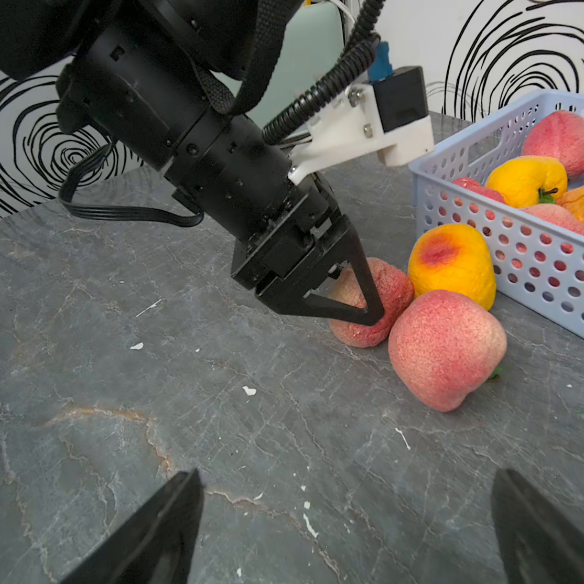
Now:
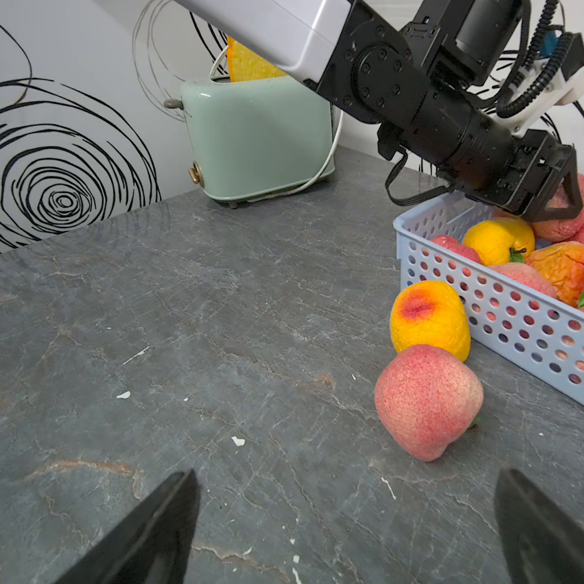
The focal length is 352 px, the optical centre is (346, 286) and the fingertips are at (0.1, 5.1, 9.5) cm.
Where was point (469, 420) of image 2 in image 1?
[490, 369]
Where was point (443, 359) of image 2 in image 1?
[463, 305]
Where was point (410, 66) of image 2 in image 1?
out of view
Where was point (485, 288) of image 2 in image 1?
[511, 232]
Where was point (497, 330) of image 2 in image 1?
[523, 279]
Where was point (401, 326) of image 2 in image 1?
[421, 273]
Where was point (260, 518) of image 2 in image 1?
[271, 465]
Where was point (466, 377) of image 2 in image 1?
[488, 323]
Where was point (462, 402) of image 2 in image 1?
[482, 350]
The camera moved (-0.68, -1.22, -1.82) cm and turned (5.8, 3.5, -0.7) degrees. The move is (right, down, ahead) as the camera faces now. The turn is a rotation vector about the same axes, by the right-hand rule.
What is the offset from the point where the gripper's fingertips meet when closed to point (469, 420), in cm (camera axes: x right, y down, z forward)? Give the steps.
Same point in image 1: (490, 369)
Lens distortion: small, but non-square pixels can throw off triangulation
Depth ≈ 22.0 cm
Right of the camera ≈ 7.7 cm
Down from the camera ≈ 7.8 cm
Offset = (right, down, depth) - fingertips = (7.7, 7.8, 22.0) - (0.1, 5.1, 9.5) = (7.6, 2.7, 12.5) cm
Is that point where the fingertips would close? no
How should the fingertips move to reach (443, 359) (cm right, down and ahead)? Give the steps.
Same point in image 1: (463, 305)
Lens distortion: small, but non-square pixels can throw off triangulation
Depth ≈ 23.1 cm
Right of the camera ≈ 6.4 cm
Down from the camera ≈ 4.5 cm
Offset = (right, down, depth) - fingertips = (6.4, 4.5, 23.1) - (0.1, 5.1, 9.5) = (6.3, -0.6, 13.6) cm
Is that point where the fingertips would close? no
